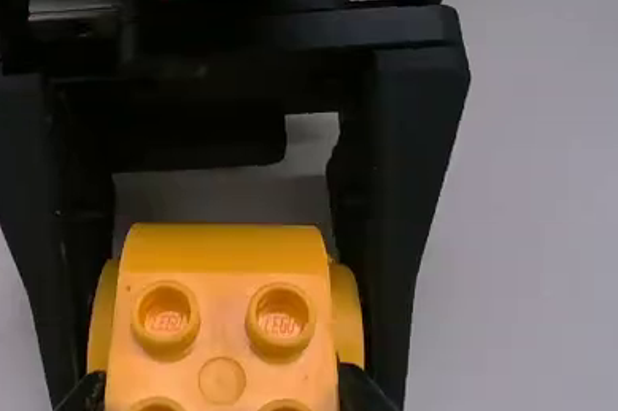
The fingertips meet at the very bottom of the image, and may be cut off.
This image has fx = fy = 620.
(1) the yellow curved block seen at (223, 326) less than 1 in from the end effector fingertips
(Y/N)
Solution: Y.
